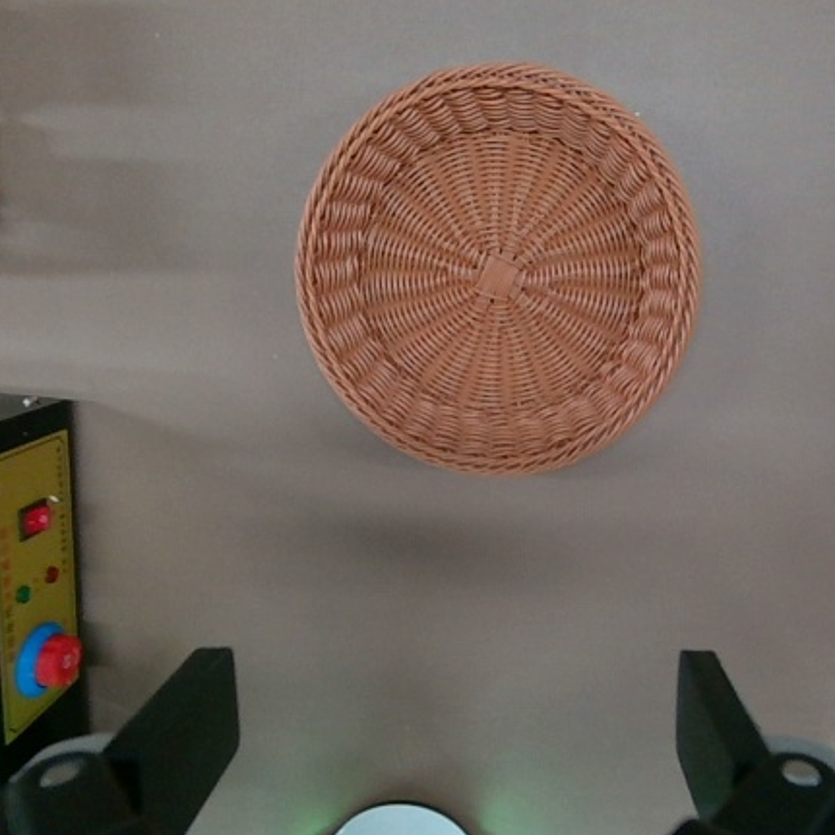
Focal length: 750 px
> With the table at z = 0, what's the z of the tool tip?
46.0 centimetres
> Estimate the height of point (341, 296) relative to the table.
3.1 centimetres
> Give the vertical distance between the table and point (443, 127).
2.6 centimetres
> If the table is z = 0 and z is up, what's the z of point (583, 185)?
1.6 centimetres
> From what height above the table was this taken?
60.8 centimetres
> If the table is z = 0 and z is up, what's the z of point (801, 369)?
0.0 centimetres
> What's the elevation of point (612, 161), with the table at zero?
3.3 centimetres
